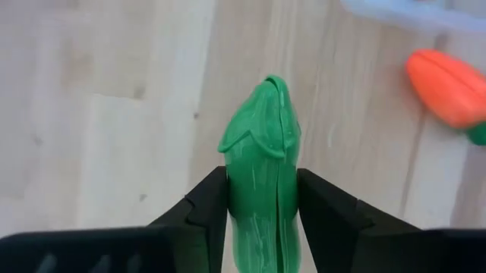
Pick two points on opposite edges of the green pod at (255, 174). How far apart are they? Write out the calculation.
Real size ≈ 2.6 cm
Opposite edges: (227, 174), (296, 174)
Size in pixels = 296 - 227 = 69 px
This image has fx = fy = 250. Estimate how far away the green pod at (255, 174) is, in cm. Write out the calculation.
Depth = focal length · real size / size in pixels = 250 · 2.6 / 69 = 9.4 cm
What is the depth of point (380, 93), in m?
0.207
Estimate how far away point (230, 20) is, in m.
0.203
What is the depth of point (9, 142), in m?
0.210
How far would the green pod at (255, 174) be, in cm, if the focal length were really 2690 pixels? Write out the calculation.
Depth = focal length · real size / size in pixels = 2690 · 2.6 / 69 = 101.4 cm
